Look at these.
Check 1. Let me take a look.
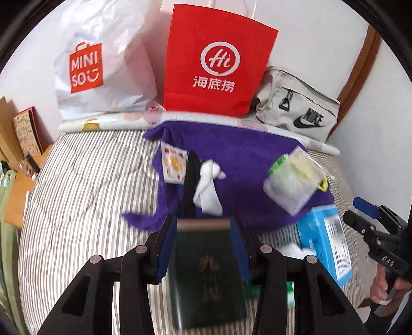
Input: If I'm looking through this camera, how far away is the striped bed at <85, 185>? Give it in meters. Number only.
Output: 0.220
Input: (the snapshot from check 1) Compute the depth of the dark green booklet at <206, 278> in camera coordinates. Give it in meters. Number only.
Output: 0.133
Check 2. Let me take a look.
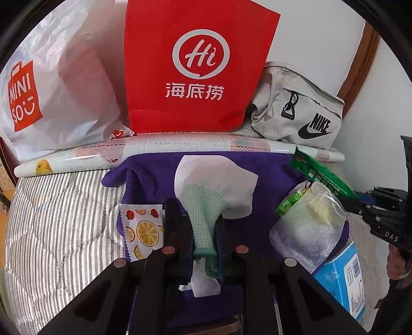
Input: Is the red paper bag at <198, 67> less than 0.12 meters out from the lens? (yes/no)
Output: No
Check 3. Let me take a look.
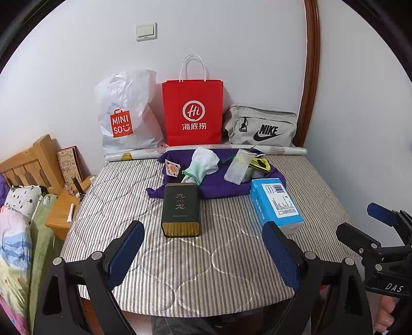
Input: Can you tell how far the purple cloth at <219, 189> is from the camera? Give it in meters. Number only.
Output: 0.420
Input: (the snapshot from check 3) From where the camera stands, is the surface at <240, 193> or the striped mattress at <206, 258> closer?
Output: striped mattress at <206, 258>
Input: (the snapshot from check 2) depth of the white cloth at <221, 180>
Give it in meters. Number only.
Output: 0.144
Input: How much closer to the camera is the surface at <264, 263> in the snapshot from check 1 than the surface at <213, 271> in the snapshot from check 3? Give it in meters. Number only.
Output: 0.212
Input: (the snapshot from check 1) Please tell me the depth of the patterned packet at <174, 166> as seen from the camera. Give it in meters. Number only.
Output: 0.238
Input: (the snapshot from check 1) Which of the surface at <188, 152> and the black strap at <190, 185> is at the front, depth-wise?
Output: black strap at <190, 185>
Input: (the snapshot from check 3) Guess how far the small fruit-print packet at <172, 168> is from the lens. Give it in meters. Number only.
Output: 0.490
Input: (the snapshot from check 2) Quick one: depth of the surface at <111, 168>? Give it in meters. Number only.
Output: 0.209
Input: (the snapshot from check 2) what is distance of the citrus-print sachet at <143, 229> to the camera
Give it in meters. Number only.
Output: 0.150
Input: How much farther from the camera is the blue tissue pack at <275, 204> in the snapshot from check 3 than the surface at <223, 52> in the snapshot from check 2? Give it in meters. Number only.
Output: 0.164
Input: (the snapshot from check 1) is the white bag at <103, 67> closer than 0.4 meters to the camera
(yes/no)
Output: Yes
